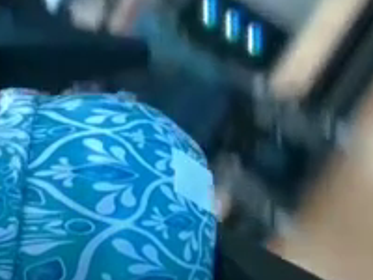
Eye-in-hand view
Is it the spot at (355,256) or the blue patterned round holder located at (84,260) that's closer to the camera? the blue patterned round holder located at (84,260)
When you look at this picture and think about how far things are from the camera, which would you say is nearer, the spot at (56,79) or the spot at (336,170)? the spot at (56,79)
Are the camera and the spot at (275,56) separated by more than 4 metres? no
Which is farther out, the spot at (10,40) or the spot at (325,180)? the spot at (325,180)
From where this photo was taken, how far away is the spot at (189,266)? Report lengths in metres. around 0.091 metres
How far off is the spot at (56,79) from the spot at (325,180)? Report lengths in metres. around 0.477 metres
